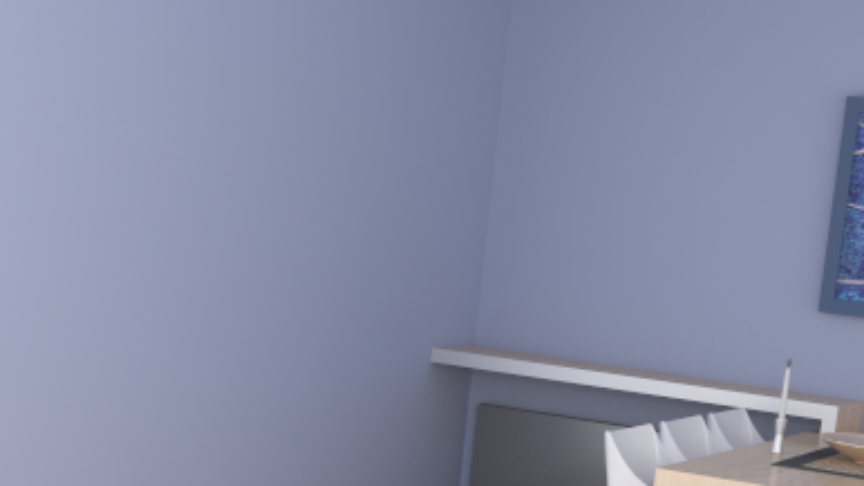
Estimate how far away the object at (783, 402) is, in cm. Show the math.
Edge pixels: (789, 361), (775, 457)
True span ≈ 35.2 cm
Span in the image = √((789 − 775)² + (457 − 361)²) = 97 px
Focal length ≈ 1980 px
Depth = focal length × true span / span in the image = 1980 × 35.2 / 97 = 718.5 cm
